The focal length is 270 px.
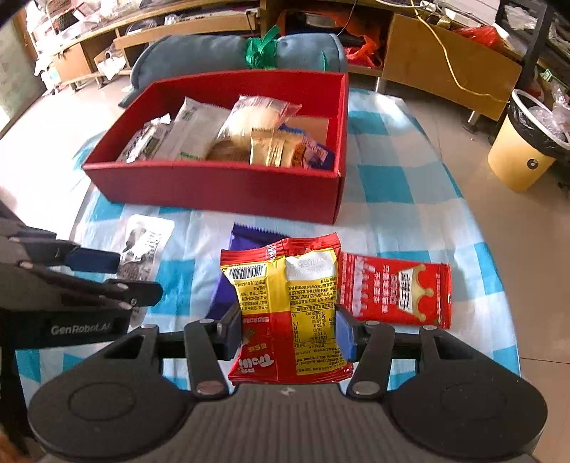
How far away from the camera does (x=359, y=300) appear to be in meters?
0.207

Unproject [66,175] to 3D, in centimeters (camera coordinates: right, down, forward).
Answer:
(-38.0, -12.4, 32.7)

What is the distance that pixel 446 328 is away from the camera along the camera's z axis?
198 millimetres

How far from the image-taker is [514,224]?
58.4 centimetres

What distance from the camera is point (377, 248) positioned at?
0.237m

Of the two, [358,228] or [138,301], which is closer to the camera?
[138,301]

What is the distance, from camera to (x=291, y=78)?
28.8cm

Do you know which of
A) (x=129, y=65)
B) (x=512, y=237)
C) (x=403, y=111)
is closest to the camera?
(x=403, y=111)

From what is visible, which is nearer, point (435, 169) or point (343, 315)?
point (343, 315)

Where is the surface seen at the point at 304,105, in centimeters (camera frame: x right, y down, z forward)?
(2.2, -18.9, 31.8)

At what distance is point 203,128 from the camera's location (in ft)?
0.918

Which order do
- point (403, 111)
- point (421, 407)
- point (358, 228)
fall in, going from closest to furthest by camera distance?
1. point (421, 407)
2. point (358, 228)
3. point (403, 111)

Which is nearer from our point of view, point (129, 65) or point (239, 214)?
point (239, 214)

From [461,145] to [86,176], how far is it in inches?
40.52

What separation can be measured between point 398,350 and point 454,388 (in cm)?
3.6

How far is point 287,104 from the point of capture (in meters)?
0.281

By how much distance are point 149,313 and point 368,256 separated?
210mm

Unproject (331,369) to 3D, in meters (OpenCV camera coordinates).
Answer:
(0.023, 0.065, 0.130)

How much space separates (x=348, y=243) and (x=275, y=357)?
14.2cm

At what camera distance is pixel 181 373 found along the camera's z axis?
196 mm

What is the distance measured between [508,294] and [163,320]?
736 mm

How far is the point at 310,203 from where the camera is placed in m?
0.224

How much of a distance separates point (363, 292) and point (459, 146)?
32.74 inches
